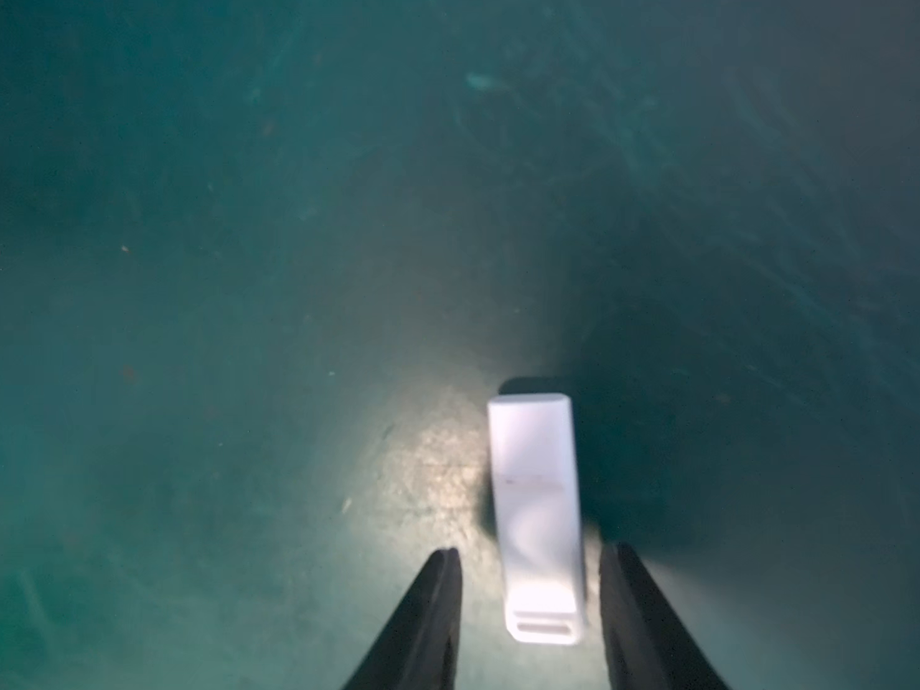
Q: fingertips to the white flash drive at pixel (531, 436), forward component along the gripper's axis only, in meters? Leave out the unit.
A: 0.012
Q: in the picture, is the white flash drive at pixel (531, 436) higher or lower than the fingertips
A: higher
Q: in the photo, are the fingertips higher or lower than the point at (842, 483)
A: lower
